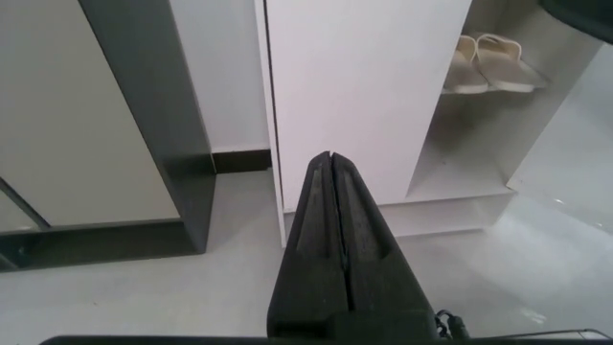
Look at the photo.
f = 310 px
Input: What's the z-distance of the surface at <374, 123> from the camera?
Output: 46.2cm
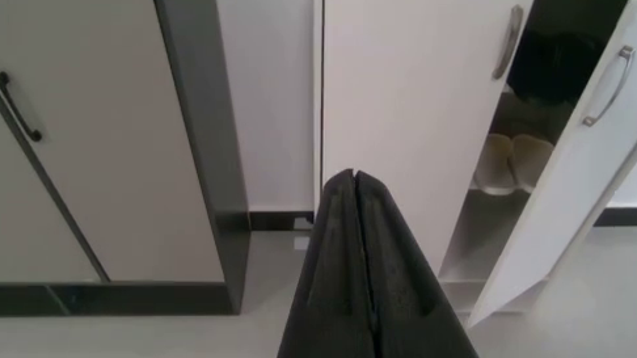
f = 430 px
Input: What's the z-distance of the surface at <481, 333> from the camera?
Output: 91.2cm
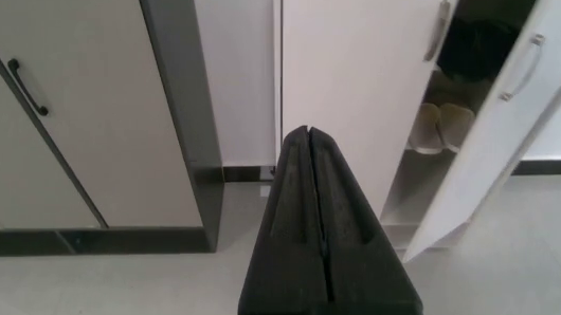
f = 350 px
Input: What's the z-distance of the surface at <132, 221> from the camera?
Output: 81.8cm
